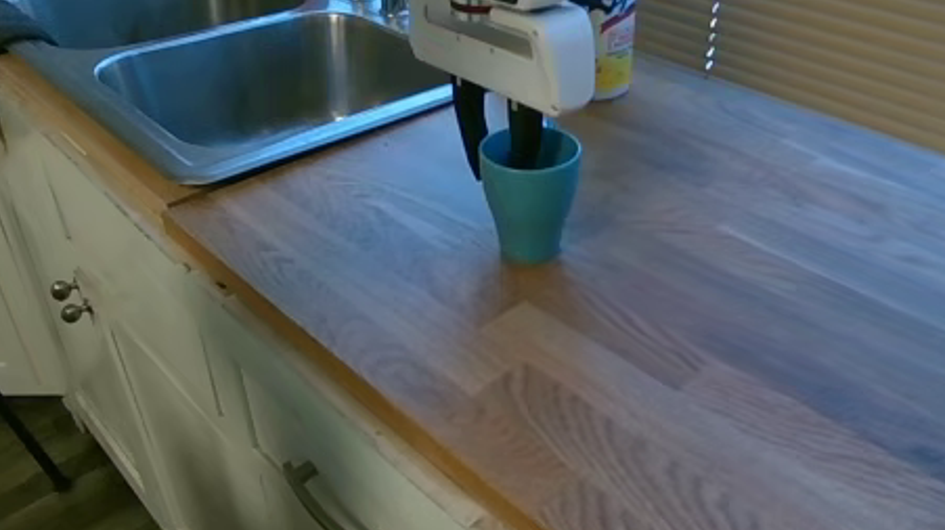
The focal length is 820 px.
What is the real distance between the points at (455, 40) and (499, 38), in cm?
5.7
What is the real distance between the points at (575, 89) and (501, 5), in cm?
7.8
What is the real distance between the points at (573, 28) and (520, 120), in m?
0.097
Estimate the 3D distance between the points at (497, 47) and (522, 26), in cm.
4.5
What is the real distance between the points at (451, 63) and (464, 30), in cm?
3.7
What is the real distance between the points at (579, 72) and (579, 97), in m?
0.018
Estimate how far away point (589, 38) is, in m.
0.583
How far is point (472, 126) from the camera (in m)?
0.703
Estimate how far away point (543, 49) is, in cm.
56.9
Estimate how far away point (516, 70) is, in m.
0.612
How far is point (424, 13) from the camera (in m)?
0.686
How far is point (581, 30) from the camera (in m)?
0.577
